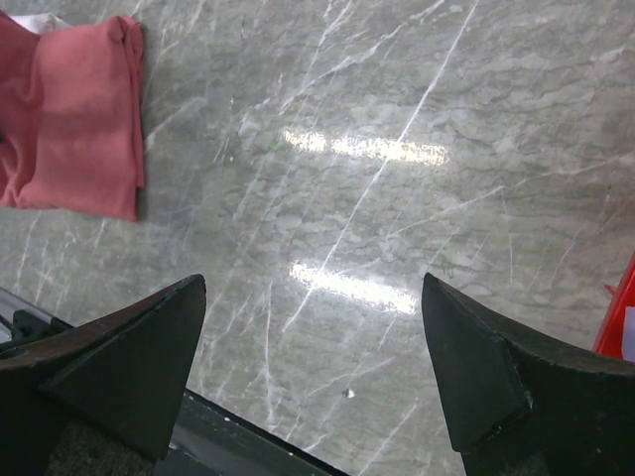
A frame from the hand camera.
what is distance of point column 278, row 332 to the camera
Depth: 36.7 cm.
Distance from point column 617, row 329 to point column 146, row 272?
Straight line: 43.6 cm.
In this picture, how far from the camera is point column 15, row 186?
Depth: 41.9 cm.
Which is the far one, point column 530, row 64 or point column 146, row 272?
That would be point column 146, row 272.
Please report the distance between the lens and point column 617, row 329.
About 18.3 cm from the camera.
